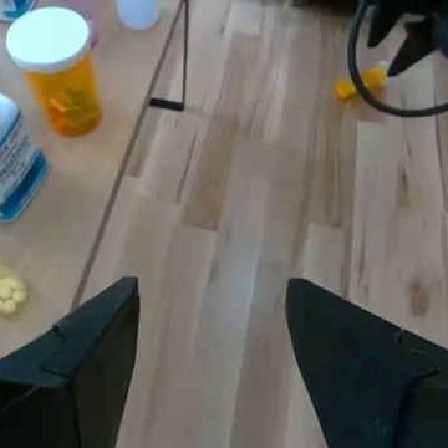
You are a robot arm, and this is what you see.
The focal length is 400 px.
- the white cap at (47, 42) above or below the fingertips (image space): above
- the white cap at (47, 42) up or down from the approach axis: up
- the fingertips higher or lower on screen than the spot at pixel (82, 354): higher
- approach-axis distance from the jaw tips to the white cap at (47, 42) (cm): 14.5
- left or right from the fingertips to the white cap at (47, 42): left
